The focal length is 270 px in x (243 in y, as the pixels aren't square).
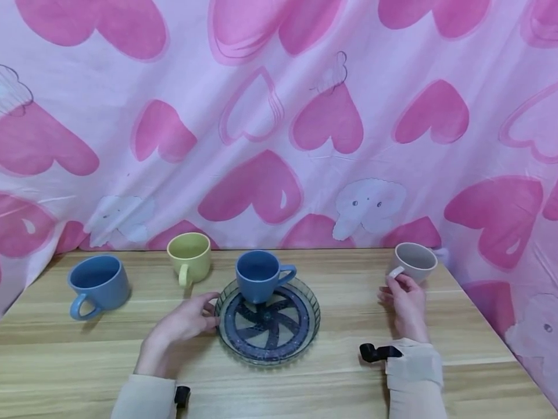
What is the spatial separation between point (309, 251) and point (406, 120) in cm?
41.6

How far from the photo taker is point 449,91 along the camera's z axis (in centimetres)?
53.3

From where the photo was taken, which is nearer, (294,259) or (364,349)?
(364,349)

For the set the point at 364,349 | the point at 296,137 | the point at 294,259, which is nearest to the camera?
the point at 364,349

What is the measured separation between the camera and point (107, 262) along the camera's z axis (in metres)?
0.528

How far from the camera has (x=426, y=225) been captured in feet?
2.454

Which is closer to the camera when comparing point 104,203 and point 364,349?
point 364,349

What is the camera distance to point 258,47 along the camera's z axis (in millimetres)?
432

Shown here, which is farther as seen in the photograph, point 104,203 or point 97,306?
point 104,203

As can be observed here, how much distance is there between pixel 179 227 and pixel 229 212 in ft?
0.436

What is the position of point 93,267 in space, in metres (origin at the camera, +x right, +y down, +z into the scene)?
(-0.355, 0.124, 0.514)

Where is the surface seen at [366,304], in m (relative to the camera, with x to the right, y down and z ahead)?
(0.206, 0.249, 0.645)

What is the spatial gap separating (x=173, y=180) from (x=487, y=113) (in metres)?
0.667

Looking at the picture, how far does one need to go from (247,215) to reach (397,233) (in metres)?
0.414

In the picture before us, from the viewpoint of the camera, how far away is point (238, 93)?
20.34 inches

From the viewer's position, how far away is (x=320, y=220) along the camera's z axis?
2.277 ft

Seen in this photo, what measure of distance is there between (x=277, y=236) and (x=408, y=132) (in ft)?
1.316

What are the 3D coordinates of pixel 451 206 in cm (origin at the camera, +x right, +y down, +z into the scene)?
(43.9, -0.7, 69.4)

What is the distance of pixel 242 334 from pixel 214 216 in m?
0.300

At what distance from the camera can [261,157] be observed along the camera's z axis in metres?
0.587

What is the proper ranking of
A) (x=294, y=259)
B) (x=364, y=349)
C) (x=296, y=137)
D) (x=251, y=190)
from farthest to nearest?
(x=294, y=259), (x=251, y=190), (x=296, y=137), (x=364, y=349)

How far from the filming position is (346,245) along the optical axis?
74.5 cm

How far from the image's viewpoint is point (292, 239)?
0.717 metres
